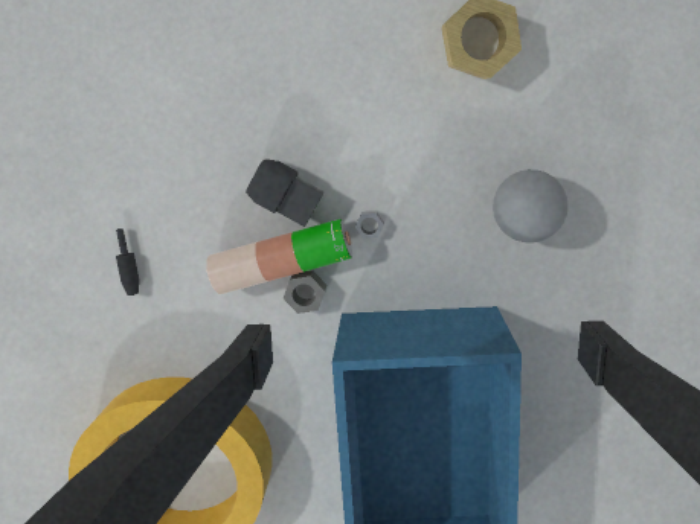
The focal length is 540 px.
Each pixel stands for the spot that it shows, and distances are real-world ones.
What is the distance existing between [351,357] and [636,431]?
0.187m

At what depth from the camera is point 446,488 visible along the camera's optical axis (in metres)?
0.324

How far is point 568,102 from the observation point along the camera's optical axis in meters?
0.256

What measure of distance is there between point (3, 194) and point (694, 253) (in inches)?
14.19

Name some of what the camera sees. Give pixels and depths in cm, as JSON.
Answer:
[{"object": "battery", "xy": [279, 256], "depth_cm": 26.8}, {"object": "plug", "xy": [284, 191], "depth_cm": 26.0}, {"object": "nut", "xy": [365, 232], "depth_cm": 27.8}, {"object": "ball", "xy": [529, 206], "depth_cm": 23.8}, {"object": "bin", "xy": [429, 434], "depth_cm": 31.4}]

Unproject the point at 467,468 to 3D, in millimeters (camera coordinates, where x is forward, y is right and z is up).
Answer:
(319, 70, -122)

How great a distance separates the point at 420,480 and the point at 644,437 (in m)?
0.135

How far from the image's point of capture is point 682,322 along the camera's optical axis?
0.286 metres

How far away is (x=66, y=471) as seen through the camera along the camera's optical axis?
1.110 feet

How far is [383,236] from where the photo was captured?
11.14 inches

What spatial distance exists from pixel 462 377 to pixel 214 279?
0.144m

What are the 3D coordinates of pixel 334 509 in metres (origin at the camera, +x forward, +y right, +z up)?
(0.337, -0.008, -0.150)

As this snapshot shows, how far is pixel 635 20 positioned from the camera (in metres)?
0.243

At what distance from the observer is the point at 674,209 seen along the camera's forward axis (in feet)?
0.880

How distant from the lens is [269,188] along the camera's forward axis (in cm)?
26.1
